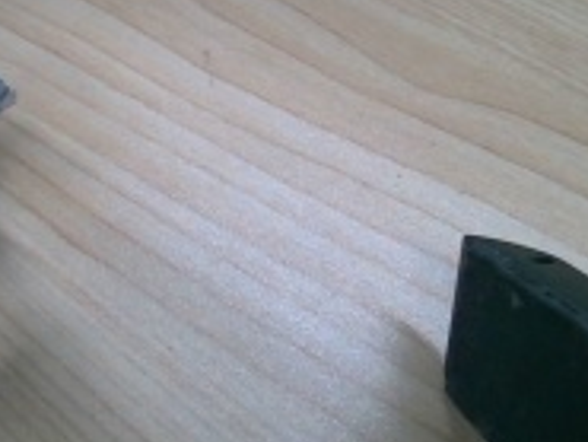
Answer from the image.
Pixel (252, 46) and pixel (147, 303): distance? Answer in m. Roughly is fine. Number only. Answer: 0.06
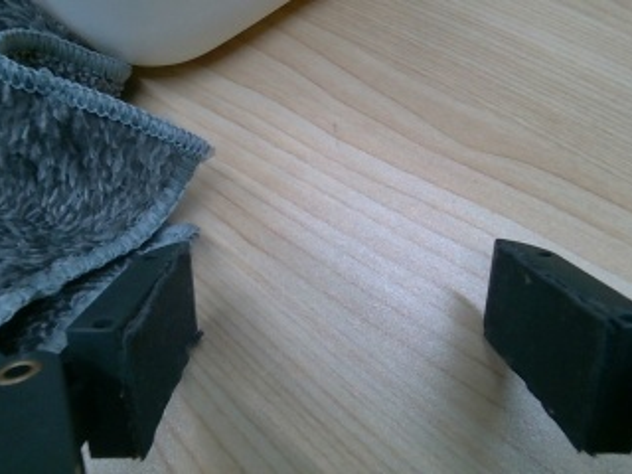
Pixel (559, 131) and pixel (419, 413): distance? Answer in m. Roughly is fine. Number only. Answer: 0.11
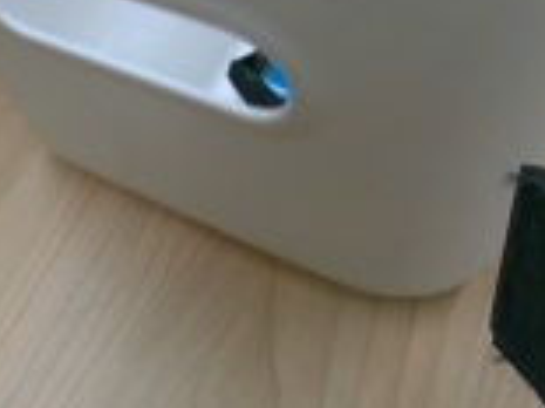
Pixel (367, 181) and pixel (279, 293): distance? Answer in m. Roughly is fine. Number only. Answer: 0.07
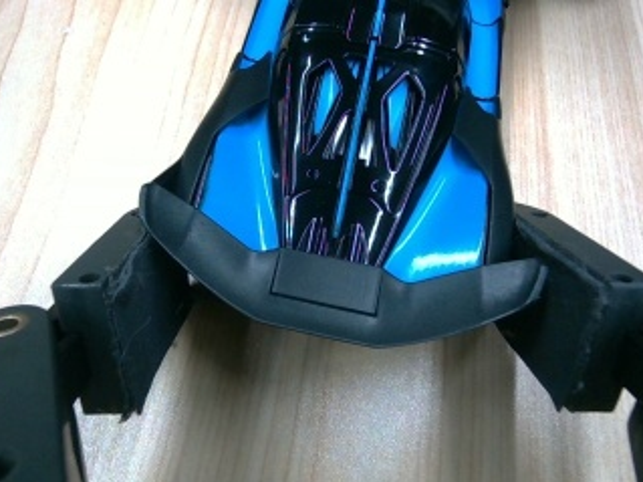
Pixel (230, 424) and pixel (297, 279): distance? Answer in m. Roughly is fine. Number only. Answer: 0.04
